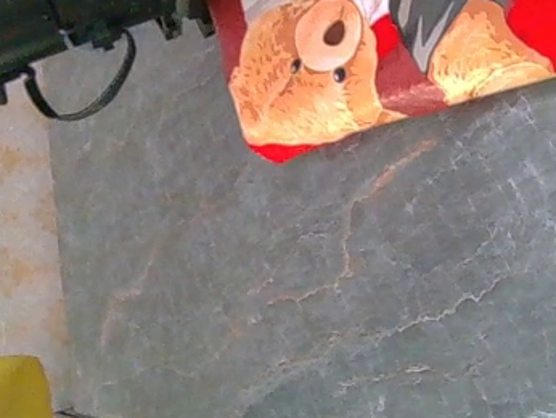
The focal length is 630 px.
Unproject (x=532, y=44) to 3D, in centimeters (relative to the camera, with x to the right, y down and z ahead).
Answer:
(10.5, -6.8, 24.5)

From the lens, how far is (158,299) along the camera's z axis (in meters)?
0.592

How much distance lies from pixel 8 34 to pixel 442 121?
0.735ft

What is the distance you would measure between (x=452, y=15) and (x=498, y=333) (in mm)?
159

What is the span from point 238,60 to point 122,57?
27.6cm

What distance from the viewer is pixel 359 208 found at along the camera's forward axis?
382 mm

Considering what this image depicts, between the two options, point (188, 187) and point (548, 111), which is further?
point (188, 187)

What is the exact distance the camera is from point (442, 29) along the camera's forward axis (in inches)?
10.76

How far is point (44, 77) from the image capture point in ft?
2.578

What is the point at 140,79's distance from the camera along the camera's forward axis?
1.938 feet

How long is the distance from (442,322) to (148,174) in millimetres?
338

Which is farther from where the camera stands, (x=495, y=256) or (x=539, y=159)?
(x=495, y=256)

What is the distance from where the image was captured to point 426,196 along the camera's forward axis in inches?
13.38

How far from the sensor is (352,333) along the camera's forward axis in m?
0.395

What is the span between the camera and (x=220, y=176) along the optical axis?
1.631 feet

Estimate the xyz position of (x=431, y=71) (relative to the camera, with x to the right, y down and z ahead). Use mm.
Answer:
(71, -63, 280)

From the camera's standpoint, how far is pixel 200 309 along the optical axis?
0.537 metres

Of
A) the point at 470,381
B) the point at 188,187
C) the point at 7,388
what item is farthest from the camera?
the point at 188,187

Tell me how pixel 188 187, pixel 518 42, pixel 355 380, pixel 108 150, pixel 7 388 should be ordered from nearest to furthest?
1. pixel 7 388
2. pixel 518 42
3. pixel 355 380
4. pixel 188 187
5. pixel 108 150

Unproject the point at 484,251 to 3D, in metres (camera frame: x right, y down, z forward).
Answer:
(0.105, 0.022, 0.314)

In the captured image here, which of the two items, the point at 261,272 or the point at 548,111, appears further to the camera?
the point at 261,272

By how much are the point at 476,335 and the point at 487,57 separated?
0.146 m

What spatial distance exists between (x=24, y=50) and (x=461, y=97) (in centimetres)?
22.1
